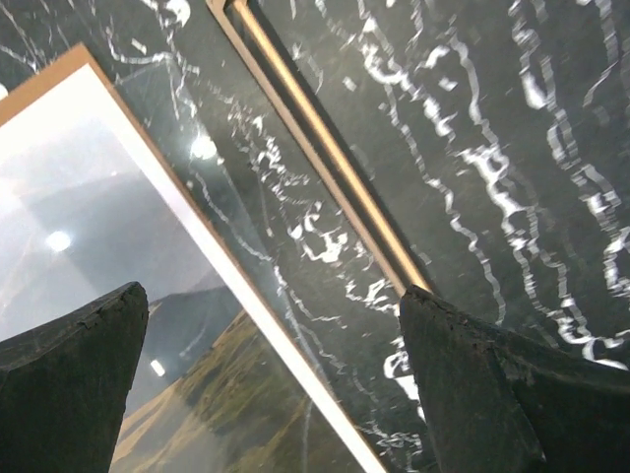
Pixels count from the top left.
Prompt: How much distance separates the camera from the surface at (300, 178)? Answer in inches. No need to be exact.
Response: 12 inches

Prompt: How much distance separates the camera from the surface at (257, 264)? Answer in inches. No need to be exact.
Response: 12 inches

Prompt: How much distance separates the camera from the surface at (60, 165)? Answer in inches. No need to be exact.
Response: 11 inches

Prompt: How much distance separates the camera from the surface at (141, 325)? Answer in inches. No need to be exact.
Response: 6 inches

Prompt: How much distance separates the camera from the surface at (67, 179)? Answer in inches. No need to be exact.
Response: 11 inches

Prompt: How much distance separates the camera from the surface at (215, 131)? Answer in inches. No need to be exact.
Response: 11 inches

